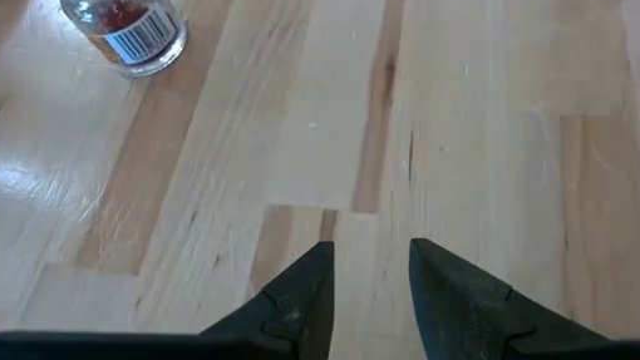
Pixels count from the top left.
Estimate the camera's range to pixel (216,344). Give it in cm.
Roughly 3.5 cm from the viewpoint.

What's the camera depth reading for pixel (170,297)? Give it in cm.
Estimated at 14.9 cm.

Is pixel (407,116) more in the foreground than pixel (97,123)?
Yes

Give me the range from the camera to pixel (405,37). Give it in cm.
Depth: 18.2 cm.

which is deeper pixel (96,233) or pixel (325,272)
Pixel (96,233) lies farther out.

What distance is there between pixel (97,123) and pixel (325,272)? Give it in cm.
Around 15.9 cm, point to point.

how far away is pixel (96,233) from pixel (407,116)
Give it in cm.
Estimated: 13.5 cm.

